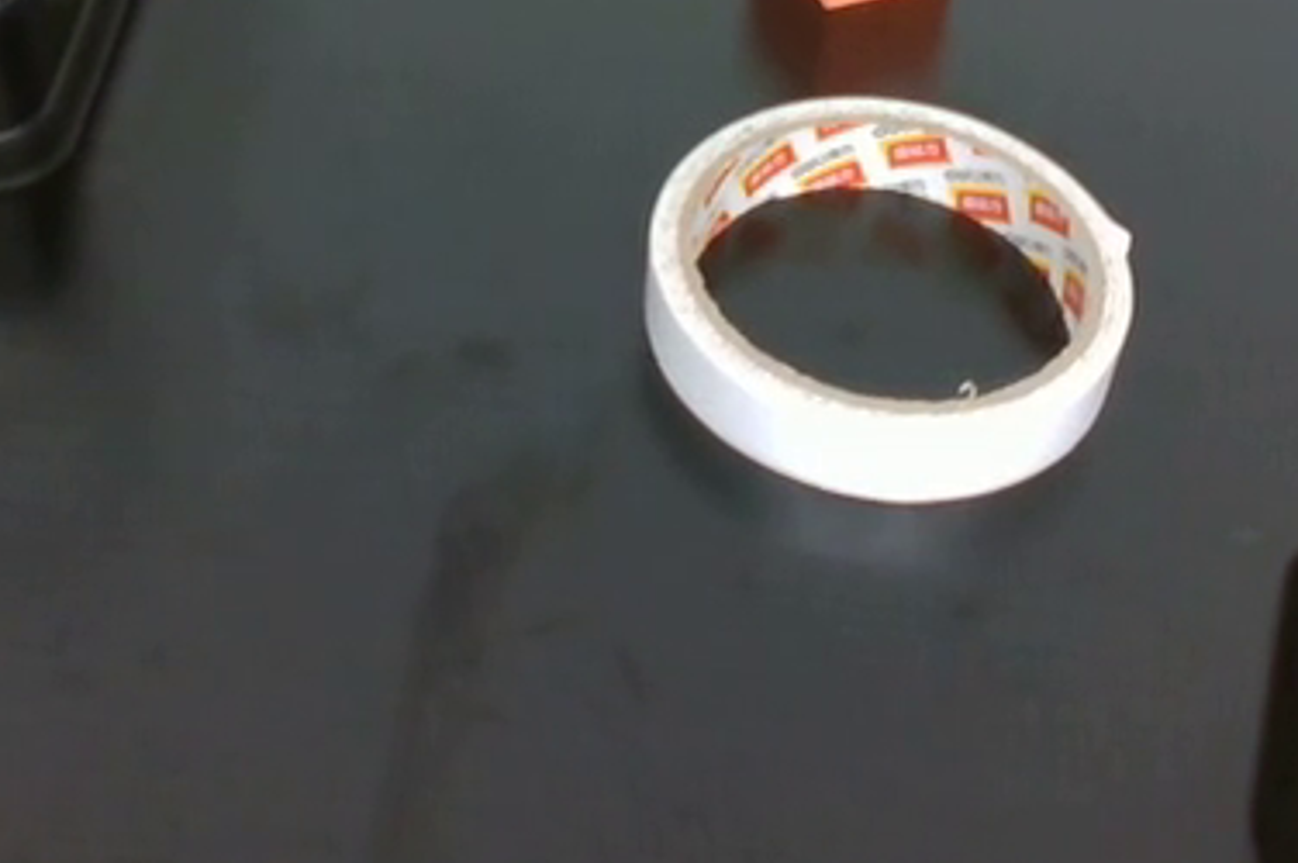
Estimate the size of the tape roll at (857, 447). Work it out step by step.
True size ≈ 9.0 cm
Edges: (650, 241), (1116, 357)
Size in the image = √((1116 − 650)² + (357 − 241)²) = 480 px
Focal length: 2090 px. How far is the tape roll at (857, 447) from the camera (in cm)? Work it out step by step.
Depth = focal length × true size ÷ size in the image = 2090 × 9.0 ÷ 480 = 39.2 cm
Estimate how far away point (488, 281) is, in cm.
42.2
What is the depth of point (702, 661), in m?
0.356
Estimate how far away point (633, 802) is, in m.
0.335
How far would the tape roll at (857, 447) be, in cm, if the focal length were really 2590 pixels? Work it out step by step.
Depth = focal length × true size ÷ size in the image = 2590 × 9.0 ÷ 480 = 48.6 cm
